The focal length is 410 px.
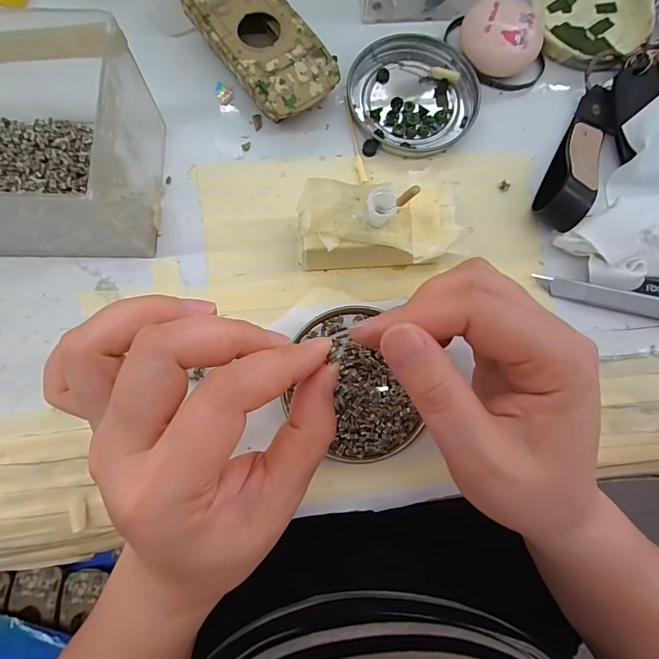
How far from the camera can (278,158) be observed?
0.245 meters

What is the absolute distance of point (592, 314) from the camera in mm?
231

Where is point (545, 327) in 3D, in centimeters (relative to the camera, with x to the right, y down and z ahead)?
(7.4, -0.1, 13.9)

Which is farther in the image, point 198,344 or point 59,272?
point 59,272

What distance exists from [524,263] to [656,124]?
0.352 ft

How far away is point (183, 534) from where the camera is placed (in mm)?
125

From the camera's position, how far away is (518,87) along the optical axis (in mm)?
259

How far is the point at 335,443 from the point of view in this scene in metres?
0.209

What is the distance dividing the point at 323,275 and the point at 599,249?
151mm

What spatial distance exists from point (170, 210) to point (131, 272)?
1.68 inches

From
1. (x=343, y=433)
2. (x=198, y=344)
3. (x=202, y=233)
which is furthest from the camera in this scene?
(x=202, y=233)

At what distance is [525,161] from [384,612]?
0.302 meters

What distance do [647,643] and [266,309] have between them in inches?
10.39

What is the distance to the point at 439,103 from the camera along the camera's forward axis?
25.4 cm

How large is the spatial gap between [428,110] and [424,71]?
2.9 cm

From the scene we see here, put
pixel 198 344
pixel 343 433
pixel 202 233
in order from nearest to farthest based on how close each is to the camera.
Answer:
pixel 198 344 < pixel 343 433 < pixel 202 233

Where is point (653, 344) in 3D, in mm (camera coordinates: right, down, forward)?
(185, 9, 231)

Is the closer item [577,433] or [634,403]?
[577,433]

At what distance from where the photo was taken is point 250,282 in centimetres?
23.1

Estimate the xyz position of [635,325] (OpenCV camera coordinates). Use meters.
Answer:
(0.175, -0.002, 0.232)

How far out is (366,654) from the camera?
0.242 m

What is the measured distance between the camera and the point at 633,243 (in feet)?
0.724

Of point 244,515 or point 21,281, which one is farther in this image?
point 21,281
